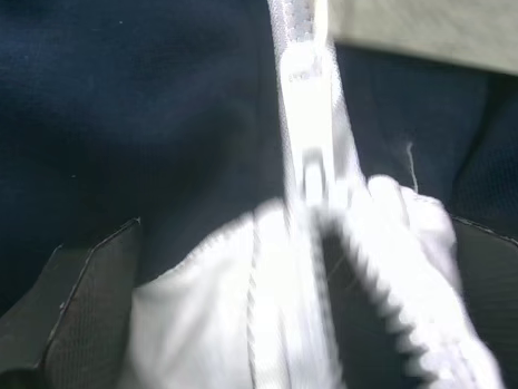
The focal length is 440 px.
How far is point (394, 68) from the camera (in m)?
0.098
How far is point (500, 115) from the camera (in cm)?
10.2
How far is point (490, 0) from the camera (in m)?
0.087
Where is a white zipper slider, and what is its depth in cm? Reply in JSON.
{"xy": [306, 81], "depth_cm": 9.4}
